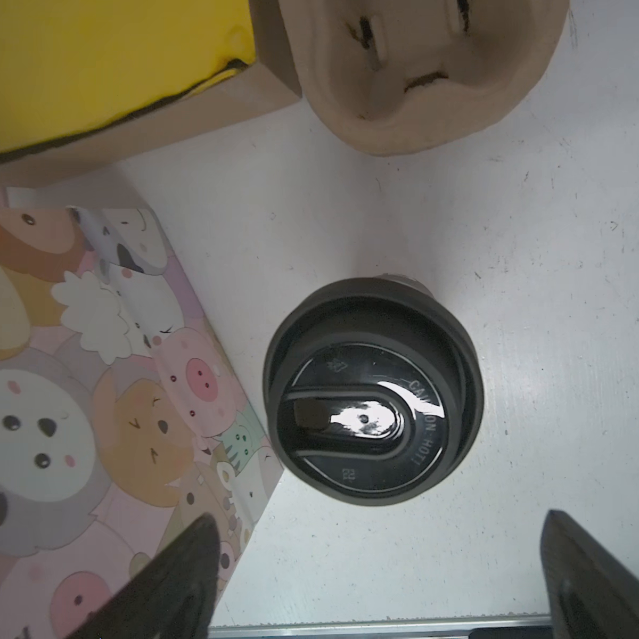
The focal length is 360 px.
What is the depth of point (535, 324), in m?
0.230
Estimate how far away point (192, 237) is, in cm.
24.7
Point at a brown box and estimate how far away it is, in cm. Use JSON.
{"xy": [72, 73], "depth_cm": 18.4}
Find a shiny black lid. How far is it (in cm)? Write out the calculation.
Position in the image: (373, 392)
Endpoints: (266, 408), (480, 374)
Size in pixels = √((480 - 266)² + (408 - 374)²) = 217 px
Real size ≈ 7.8 cm
Distance = focal length × real size / size in pixels = 360 × 7.8 / 217 = 12.9 cm
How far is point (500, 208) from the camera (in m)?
0.214
